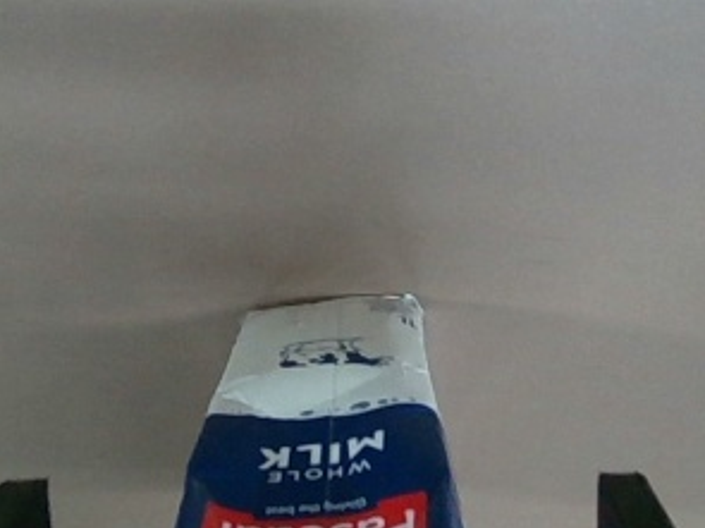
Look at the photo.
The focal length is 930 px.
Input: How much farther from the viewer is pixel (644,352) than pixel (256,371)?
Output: 3.0 inches
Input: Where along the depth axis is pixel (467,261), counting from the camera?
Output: 15.2 inches
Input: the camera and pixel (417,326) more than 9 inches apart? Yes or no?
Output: Yes
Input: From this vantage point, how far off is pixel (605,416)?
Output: 16.0 inches
